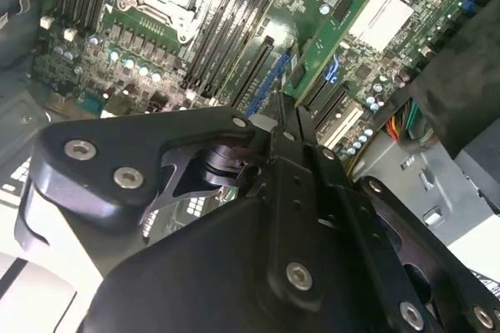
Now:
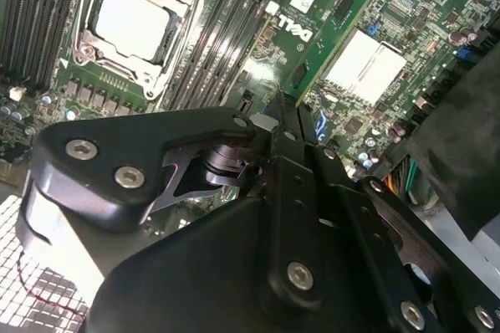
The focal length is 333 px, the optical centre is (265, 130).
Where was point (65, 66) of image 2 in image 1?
[110, 11]
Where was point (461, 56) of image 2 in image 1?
[465, 7]
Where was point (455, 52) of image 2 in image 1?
[460, 3]
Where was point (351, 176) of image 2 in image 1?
[359, 117]
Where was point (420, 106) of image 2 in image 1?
[425, 54]
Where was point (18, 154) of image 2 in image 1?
[69, 90]
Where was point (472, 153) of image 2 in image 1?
[463, 89]
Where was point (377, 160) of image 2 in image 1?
[383, 103]
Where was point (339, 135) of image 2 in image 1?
[349, 80]
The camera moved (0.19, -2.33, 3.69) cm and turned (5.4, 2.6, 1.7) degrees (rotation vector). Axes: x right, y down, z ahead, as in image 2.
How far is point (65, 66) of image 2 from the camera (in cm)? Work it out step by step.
In image 1: (110, 11)
Lens distortion: small
Without the rotation = (110, 11) rotated by (-5.4, -2.6, -1.7) degrees = (93, 48)
Disparity in x = 93 - 65 = 28 px
Pixels from centre = 93 - 265 = -172 px
Depth = (focal length × move right - pixels from centre × move ahead) / disparity = (333 × 0.19 - (-172) × 3.69) / 28 = (63.27 - (-634.68)) / 28 = 697.95 / 28 = 24.9 cm
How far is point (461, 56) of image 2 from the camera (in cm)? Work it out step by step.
In image 1: (465, 7)
Lens distortion: small
Without the rotation = (465, 7) rotated by (-5.4, -2.6, -1.7) degrees = (436, 39)
Disparity in x = 436 - 461 = -25 px
Pixels from centre = 436 - 265 = 171 px
Depth = (focal length × move right - pixels from centre × move ahead) / disparity = (333 × 0.19 - 171 × 3.69) / (-25) = (63.27 - 630.99) / (-25) = -567.72 / (-25) = 22.7 cm
